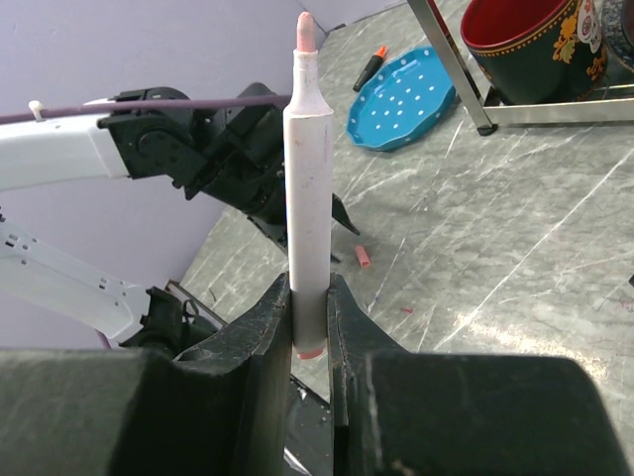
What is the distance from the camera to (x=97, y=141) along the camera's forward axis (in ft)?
1.06

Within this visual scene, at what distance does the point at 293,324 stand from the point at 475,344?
0.29m

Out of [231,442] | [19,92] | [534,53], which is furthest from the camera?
[19,92]

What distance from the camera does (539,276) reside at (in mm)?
353

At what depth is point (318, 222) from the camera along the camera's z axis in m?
0.11

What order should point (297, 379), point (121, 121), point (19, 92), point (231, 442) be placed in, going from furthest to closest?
point (19, 92), point (297, 379), point (121, 121), point (231, 442)

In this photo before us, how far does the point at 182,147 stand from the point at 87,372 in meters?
0.33

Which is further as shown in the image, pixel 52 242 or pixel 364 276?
pixel 52 242

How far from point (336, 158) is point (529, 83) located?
34.4 cm

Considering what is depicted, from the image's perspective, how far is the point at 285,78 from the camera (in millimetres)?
946

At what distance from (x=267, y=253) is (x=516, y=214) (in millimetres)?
399

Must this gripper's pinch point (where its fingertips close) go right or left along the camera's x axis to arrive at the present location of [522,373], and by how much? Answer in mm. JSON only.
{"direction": "right", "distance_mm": 22}

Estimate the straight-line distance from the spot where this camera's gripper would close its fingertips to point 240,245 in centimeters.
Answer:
60.5

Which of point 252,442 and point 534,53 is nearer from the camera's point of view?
point 252,442

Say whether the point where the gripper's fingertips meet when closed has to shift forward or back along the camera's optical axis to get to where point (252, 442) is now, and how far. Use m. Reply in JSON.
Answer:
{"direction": "back", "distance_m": 0.083}

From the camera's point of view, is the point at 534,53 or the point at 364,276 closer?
the point at 534,53

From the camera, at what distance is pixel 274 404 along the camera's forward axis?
3.48 inches

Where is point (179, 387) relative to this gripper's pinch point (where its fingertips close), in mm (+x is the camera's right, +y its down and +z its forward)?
(-10, -2, -108)

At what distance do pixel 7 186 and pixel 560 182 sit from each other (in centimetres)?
51.7

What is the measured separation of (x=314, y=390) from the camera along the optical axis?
0.46 meters

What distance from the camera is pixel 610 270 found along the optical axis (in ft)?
1.04

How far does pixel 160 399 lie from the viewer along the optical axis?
0.123ft

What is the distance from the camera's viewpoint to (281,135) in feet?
1.18

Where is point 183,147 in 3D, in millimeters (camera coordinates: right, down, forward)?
(-123, -77, 339)

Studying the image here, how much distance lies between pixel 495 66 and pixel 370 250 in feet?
0.82

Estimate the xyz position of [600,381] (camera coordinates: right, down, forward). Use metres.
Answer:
(0.206, 0.108, 0.287)

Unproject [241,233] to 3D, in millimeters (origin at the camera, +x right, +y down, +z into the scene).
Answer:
(-162, -5, 756)
